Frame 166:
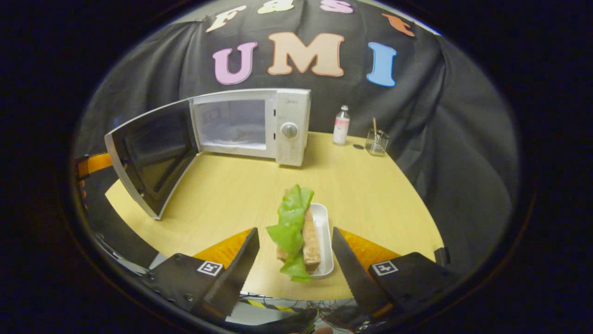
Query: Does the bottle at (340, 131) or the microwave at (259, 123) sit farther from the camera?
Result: bottle
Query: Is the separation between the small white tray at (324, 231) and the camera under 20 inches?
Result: Yes
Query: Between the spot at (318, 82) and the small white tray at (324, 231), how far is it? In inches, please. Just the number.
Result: 26.5
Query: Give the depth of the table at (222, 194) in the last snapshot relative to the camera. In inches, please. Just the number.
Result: 13.3
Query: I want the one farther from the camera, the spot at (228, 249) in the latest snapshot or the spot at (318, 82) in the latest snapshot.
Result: spot at (318, 82) in the latest snapshot
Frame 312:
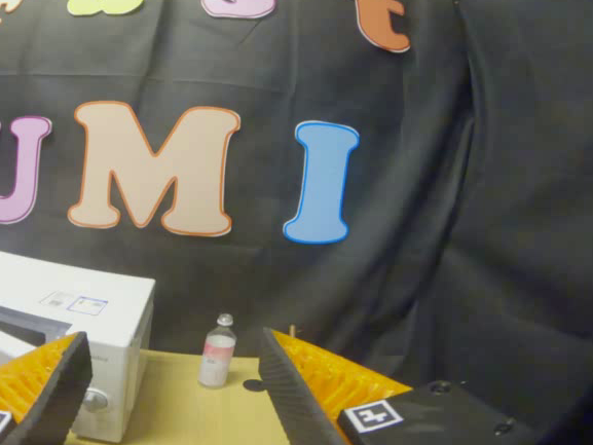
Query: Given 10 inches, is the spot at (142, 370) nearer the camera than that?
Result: No
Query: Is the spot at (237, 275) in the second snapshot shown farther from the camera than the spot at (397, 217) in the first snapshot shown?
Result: Yes
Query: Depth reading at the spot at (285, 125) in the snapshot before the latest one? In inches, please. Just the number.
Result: 14.5
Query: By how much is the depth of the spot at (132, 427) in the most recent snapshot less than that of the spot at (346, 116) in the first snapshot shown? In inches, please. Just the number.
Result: 5.9
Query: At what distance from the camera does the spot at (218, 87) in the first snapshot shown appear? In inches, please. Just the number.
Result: 23.8
